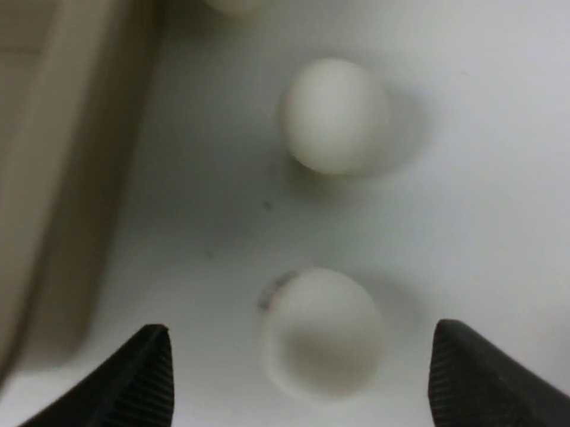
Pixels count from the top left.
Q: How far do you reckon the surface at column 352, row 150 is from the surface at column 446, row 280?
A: 2.3 inches.
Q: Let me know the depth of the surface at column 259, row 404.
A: 7.2 inches.
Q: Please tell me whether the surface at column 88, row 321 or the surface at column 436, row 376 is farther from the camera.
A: The surface at column 88, row 321.
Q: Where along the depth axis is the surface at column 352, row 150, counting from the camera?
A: 7.5 inches.
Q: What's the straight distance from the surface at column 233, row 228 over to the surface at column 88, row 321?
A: 2.5 inches.
